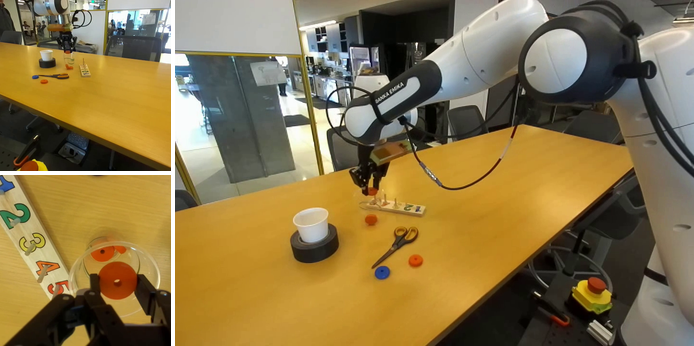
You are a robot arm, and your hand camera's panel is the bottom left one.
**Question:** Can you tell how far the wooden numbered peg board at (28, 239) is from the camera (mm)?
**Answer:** 262 millimeters.

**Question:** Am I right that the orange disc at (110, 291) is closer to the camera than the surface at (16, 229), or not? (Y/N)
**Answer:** Y

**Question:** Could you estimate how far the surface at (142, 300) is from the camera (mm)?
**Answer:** The surface at (142, 300) sits about 147 millimeters away.

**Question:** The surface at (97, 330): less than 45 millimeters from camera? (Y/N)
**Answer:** N

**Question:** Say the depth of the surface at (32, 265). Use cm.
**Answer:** 28.2 centimeters from the camera.

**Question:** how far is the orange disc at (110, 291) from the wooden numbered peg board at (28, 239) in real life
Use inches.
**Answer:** That's roughly 6.3 inches.

